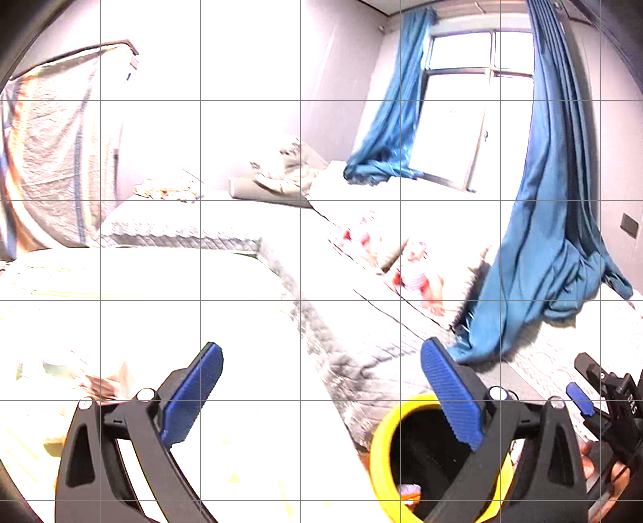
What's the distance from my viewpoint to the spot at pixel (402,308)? 898 mm
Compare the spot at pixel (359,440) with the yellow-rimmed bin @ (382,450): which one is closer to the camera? the yellow-rimmed bin @ (382,450)
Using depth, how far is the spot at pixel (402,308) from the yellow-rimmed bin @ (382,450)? 693 mm
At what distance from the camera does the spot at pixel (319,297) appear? 812 mm
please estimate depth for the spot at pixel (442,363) 90 mm
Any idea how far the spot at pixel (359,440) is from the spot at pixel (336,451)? 388 mm
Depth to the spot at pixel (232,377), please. 290 mm
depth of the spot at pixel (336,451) 236 mm
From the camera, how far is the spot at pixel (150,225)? 1046 mm
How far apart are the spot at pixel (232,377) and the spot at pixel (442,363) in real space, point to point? 279 mm
